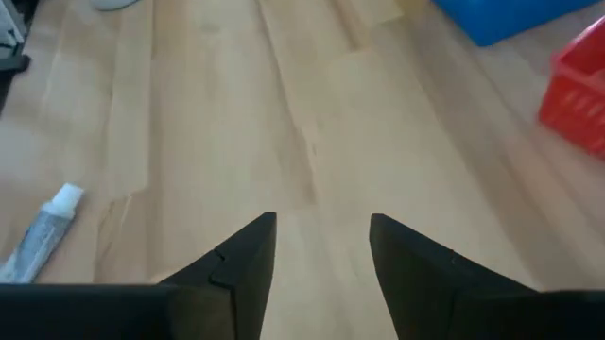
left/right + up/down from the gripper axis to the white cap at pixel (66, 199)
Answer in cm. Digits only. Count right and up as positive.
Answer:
[-21.0, -5.7]
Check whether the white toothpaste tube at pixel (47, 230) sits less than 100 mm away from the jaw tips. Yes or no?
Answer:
no
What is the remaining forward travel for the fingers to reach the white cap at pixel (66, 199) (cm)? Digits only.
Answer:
13.9
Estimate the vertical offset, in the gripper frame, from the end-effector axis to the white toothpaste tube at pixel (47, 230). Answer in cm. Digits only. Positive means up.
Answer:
-7.8
